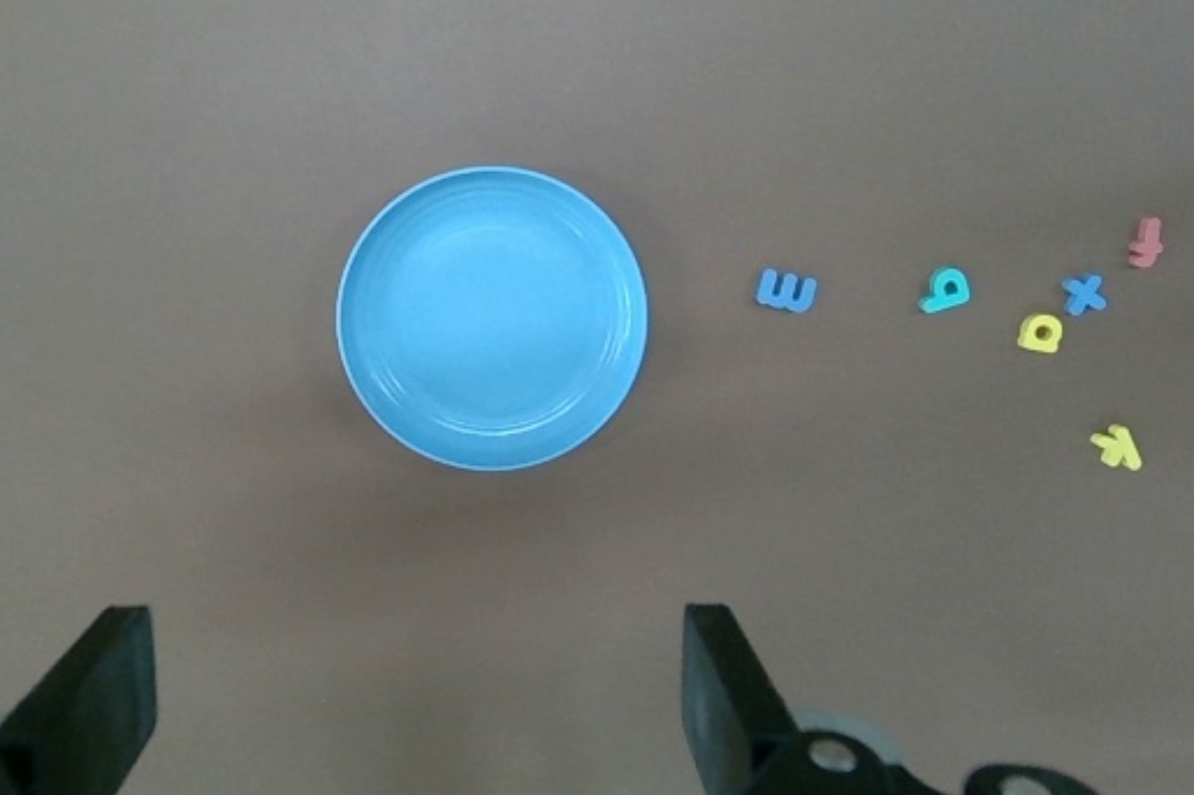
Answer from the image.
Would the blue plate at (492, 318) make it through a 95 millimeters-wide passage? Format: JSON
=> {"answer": false}
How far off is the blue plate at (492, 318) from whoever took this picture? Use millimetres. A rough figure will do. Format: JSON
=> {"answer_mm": 588}
